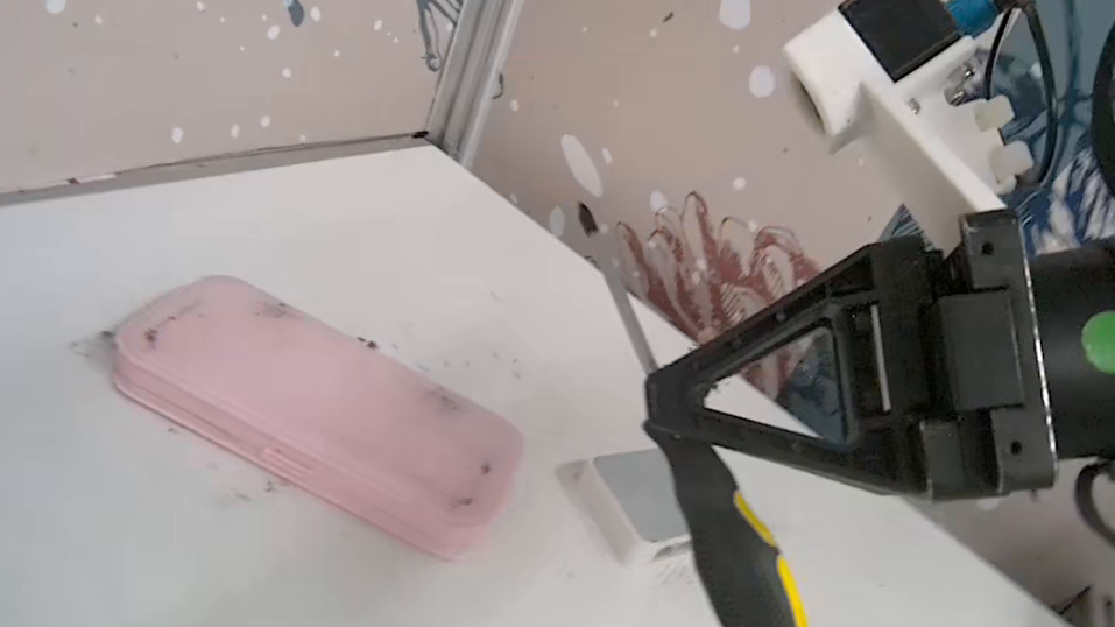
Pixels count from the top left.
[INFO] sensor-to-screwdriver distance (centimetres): 22.4
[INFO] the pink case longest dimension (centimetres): 20.5
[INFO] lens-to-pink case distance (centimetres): 39.8
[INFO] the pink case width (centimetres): 8.6
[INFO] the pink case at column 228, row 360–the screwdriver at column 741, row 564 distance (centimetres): 29.6
